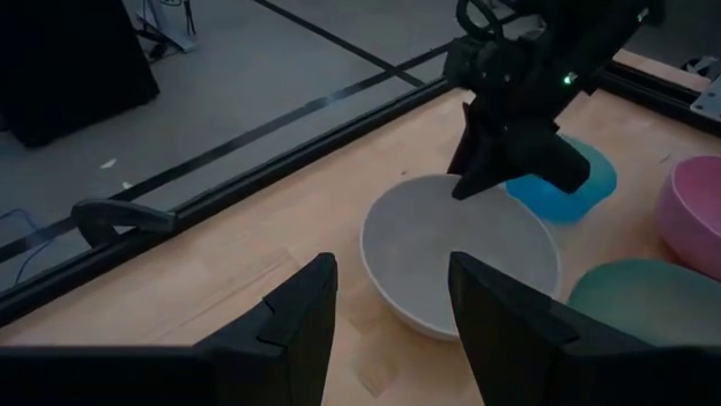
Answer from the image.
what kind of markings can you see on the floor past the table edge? there are dark straight lines crossing the grey floor.
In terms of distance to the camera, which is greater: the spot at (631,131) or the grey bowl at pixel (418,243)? spot at (631,131)
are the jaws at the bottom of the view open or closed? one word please open
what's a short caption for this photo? robot arms over colorful bowls
